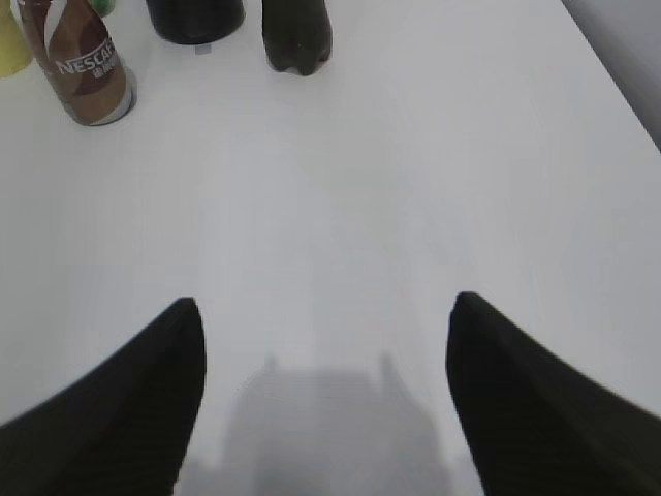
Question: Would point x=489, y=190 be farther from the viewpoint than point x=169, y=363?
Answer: yes

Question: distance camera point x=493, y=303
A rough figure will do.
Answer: around 303 mm

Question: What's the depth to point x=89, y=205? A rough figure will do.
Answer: around 363 mm

